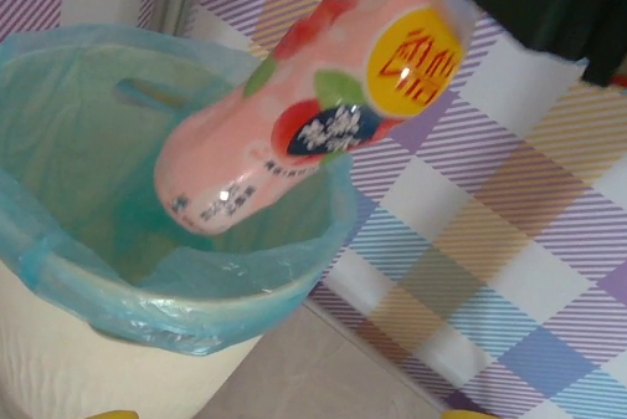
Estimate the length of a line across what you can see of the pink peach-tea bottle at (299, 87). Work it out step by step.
Real size ≈ 5.8 cm
Opposite edges: (270, 54), (354, 147)
Size in pixels = √((354 - 270)² + (147 - 54)²) = 125 px
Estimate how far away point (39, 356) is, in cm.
33.2
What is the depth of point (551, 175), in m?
0.543
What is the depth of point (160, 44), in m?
0.416
